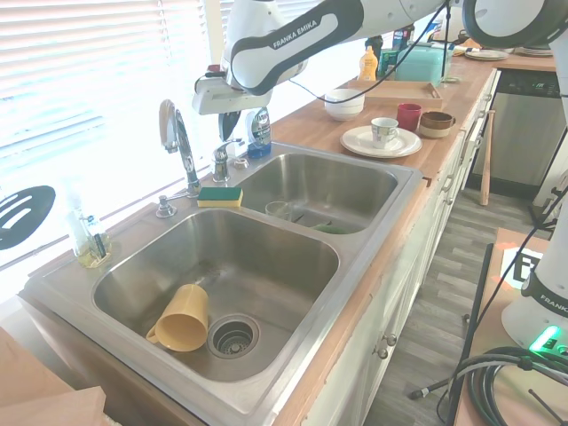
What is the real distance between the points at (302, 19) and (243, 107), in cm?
32.4
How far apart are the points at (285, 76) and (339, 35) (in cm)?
14.6
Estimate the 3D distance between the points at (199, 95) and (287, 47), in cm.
25.6
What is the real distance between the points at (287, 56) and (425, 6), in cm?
21.8
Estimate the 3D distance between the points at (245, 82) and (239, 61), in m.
0.035
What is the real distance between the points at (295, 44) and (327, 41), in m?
0.052
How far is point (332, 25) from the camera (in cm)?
53.8
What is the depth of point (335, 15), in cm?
52.9
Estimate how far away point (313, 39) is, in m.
0.557
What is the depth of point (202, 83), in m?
0.744
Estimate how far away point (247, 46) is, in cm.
60.4
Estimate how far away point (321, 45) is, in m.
0.558
